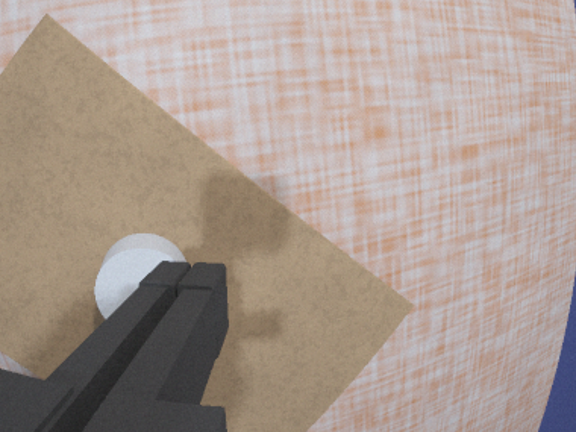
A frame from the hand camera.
From the camera, how far is the cap at pixel (131,267) (centimeters)?

15.3 cm

Is it more than 9 cm from the camera to the box at pixel (112,181)?

Yes

Depth to point (413,100), please. Give it in centimeters.

22.0 cm

How far away does point (558,5) sit from the point where this was shot (centimeters)?

24.2 cm

Does point (287,111) appear closer to the camera than point (149,181) in this picture?

No

